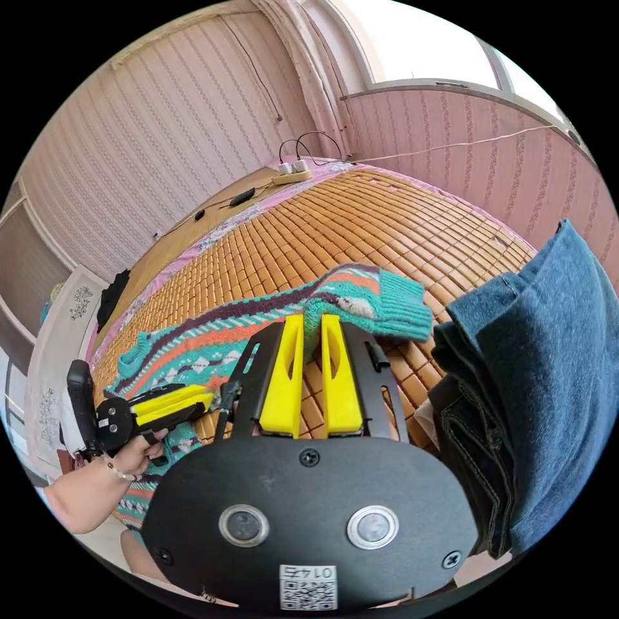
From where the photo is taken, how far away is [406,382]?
20.4 centimetres

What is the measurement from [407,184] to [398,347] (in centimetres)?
57.0

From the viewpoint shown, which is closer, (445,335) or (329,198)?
(445,335)

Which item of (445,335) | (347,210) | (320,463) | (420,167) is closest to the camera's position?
(320,463)

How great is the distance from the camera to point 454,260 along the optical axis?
10.60 inches

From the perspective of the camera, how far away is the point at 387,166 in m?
1.14

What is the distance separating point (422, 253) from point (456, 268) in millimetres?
73

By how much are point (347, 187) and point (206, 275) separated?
1.900 ft

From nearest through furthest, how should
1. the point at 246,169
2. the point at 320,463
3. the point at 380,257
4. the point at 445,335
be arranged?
1. the point at 320,463
2. the point at 445,335
3. the point at 380,257
4. the point at 246,169

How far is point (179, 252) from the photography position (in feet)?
2.58

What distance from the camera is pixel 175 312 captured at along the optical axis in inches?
20.00

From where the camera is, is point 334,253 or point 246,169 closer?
point 334,253

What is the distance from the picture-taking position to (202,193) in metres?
1.25

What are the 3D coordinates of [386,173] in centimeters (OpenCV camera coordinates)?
(29.3, -55.5, 54.2)

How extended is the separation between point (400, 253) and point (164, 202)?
192.6 cm

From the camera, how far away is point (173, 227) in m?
1.21

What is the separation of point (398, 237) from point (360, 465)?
1.336ft

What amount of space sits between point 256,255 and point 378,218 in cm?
34.5

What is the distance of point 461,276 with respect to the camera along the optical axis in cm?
25.0

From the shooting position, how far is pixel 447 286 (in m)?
0.25

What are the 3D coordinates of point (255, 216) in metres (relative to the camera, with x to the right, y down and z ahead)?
(-0.222, -0.393, 0.644)

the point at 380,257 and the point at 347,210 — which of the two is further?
the point at 347,210

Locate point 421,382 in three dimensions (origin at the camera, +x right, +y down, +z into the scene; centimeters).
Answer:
(14.0, 8.4, 19.7)
